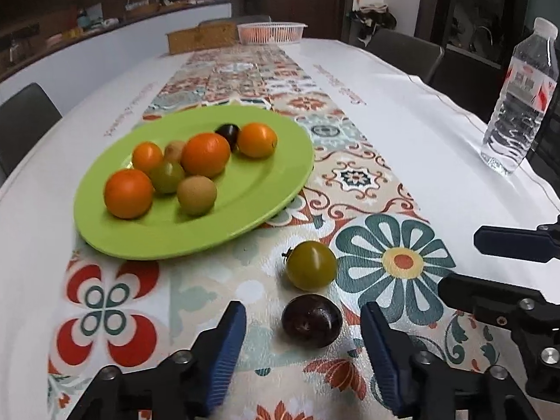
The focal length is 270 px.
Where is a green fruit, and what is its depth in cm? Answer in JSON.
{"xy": [311, 262], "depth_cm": 13.7}
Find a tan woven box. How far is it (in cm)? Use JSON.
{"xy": [211, 35], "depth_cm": 68.8}
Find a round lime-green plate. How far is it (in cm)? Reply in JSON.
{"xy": [254, 188], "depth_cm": 18.6}
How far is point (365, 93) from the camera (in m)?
0.386
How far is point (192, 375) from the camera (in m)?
0.069
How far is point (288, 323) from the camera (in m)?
0.119
